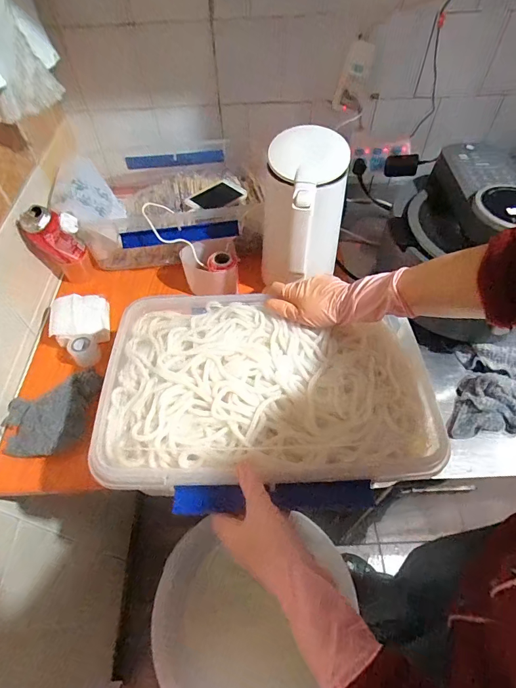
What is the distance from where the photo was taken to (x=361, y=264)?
962mm

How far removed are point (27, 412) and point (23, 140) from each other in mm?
507

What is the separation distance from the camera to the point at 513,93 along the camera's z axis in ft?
3.047

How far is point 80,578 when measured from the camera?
1.024m

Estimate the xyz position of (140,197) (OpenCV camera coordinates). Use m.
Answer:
(-0.289, -0.360, 0.911)

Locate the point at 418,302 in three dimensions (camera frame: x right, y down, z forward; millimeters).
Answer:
(189, -48, 435)

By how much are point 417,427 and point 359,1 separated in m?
0.831

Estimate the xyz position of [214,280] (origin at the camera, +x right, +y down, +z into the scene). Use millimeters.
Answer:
(-85, -124, 720)

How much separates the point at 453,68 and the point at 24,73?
3.325ft

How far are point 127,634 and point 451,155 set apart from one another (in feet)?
4.731

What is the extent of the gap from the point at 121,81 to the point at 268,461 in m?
0.870

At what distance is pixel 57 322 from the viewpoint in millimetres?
670

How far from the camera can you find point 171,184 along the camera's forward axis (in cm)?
92.0

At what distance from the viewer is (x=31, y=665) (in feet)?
2.889

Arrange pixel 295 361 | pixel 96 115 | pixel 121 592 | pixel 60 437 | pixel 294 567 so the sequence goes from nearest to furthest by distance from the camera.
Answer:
pixel 294 567 < pixel 295 361 < pixel 60 437 < pixel 96 115 < pixel 121 592

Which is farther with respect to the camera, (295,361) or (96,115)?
(96,115)

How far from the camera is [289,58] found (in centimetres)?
86.1

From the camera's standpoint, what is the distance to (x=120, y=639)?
1.044 m

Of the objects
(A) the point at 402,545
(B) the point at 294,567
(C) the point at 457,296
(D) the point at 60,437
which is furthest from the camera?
(A) the point at 402,545

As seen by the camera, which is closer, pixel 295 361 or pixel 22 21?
pixel 295 361

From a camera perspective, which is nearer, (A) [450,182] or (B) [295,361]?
(B) [295,361]

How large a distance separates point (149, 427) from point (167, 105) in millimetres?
784

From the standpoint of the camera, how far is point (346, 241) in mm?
922
